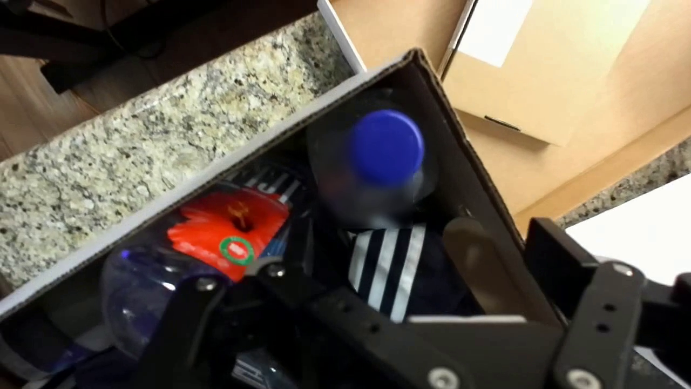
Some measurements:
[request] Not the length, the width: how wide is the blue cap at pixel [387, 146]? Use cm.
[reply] The blue cap at pixel [387, 146]: about 2.9cm.
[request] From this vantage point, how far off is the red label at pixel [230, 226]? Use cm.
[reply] Close to 18.9cm.
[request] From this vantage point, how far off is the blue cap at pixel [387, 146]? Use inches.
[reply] Close to 6.0in.
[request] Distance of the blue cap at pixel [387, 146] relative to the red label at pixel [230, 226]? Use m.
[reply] Just about 0.087m.
